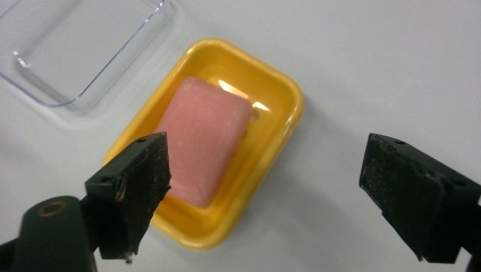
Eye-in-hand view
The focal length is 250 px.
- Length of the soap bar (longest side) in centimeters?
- 7.4 cm
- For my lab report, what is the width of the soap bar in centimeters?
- 5.1 cm
